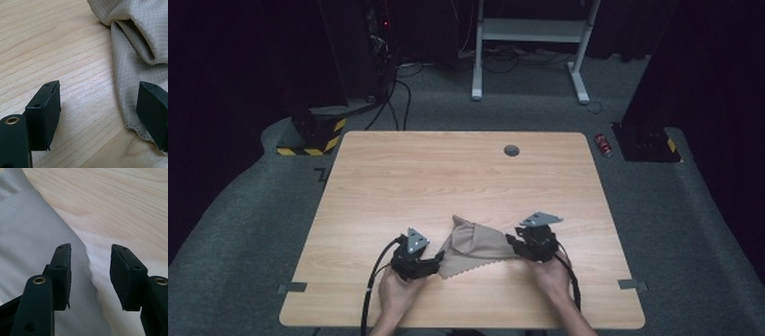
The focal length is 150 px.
Query: Camera-to-spot at (x=92, y=274) range? Roughly is fine. Reply in plain English.
Result: The distance from the camera to the spot at (x=92, y=274) comes out to 13 centimeters.
Query: Judging from the image, how far is the spot at (x=61, y=273) from the cloth seen at (x=8, y=244)? Roughly is fine. Reply in plain English.
Result: The straight-line distance between the spot at (x=61, y=273) and the cloth seen at (x=8, y=244) is 7 centimeters.
Query: How far apart, point to point, are the spot at (x=12, y=237) and the spot at (x=124, y=211)? Roughly is fine. Reply in plain English.
Result: The Euclidean distance from the spot at (x=12, y=237) to the spot at (x=124, y=211) measures 12 centimeters.
